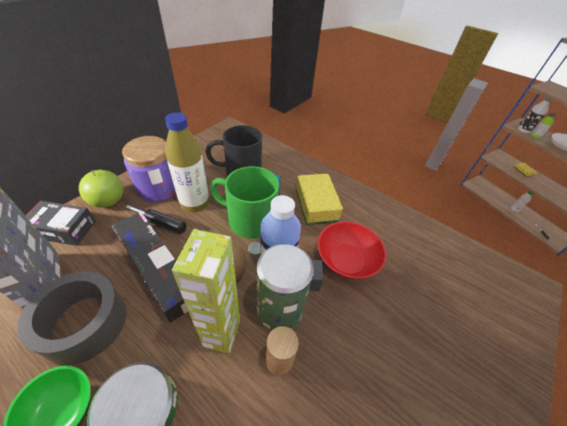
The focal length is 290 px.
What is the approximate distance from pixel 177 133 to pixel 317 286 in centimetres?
31.0

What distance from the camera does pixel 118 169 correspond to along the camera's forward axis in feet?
2.809

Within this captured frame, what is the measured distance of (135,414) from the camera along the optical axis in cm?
30.5

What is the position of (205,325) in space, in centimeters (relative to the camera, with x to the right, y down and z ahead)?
(-8.6, 12.4, 32.1)

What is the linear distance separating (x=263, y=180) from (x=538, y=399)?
487 mm

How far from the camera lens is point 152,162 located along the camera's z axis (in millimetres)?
490

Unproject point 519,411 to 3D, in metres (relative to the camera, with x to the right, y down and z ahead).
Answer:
(0.292, 0.245, 0.360)

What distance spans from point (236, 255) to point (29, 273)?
0.252m

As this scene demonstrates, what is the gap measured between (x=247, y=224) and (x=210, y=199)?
12.7 cm

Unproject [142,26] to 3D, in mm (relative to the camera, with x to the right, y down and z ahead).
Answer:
(-347, -459, 717)

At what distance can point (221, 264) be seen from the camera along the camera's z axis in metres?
0.253

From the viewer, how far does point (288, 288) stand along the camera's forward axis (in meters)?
0.318

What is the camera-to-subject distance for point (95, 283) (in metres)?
0.385

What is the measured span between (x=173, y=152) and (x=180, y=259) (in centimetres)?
25.4

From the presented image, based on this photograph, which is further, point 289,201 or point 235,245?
point 235,245

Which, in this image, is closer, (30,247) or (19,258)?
(19,258)

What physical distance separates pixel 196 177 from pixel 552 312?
23.81 inches

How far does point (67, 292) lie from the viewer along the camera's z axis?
0.394m

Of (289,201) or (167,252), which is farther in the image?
(167,252)

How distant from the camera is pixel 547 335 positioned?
1.405 feet

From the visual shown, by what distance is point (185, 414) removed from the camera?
13.25 inches
